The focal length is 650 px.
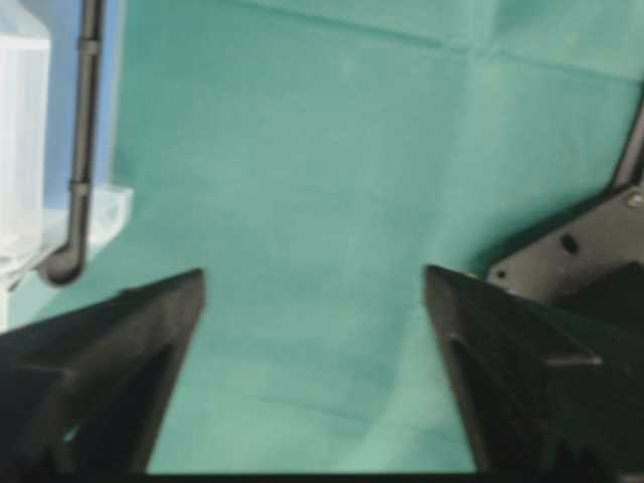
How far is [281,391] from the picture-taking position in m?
0.42

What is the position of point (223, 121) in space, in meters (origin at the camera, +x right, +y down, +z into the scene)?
(-0.051, -0.071, 0.352)

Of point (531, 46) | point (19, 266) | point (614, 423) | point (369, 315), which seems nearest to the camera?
point (614, 423)

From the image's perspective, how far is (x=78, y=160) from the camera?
0.26 m

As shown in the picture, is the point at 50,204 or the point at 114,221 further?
the point at 114,221

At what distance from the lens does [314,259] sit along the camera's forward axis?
0.38 m

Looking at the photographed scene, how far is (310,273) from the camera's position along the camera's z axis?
1.264 ft

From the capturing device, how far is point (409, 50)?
0.33 metres

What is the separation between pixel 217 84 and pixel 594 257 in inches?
8.70

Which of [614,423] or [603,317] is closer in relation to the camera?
[614,423]

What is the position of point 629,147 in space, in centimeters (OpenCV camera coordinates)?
(16.0, -5.4, 33.6)

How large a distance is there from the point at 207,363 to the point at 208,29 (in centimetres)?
20.3

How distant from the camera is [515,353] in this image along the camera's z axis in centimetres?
9.8

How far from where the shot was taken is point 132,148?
0.36 m

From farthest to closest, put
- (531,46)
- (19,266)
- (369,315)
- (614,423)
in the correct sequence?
(369,315) → (531,46) → (19,266) → (614,423)

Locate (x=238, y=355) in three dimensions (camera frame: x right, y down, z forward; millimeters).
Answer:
(-50, 65, 413)

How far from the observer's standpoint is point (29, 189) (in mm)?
227

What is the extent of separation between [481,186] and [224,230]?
0.479 feet

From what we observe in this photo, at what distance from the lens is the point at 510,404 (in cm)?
12.2

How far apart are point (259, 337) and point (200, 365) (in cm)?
4.4

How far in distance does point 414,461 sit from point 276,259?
0.17m

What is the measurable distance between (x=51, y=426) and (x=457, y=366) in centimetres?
7.8
